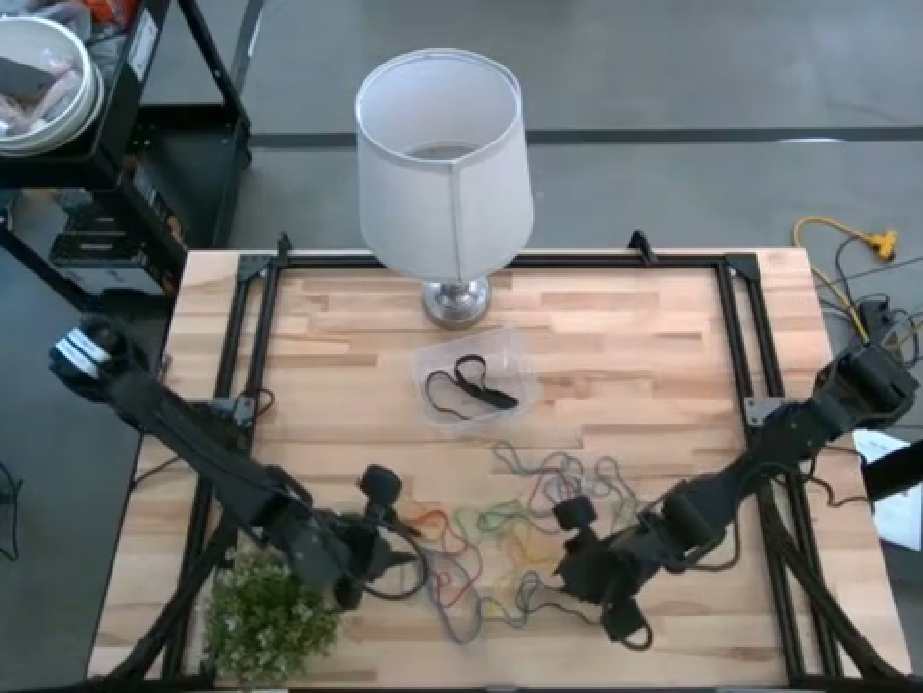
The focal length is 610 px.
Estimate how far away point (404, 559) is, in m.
0.860
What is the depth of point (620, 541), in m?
0.705
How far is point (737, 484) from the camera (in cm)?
68.4
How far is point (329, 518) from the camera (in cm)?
78.6
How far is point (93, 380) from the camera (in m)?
0.691
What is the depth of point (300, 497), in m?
0.738
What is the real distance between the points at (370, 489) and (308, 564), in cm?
15.7
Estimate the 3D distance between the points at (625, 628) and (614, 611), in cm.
2.4
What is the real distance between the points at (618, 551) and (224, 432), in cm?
59.4
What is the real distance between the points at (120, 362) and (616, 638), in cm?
68.6
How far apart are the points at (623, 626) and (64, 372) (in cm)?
72.5
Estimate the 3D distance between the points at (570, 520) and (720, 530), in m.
0.203
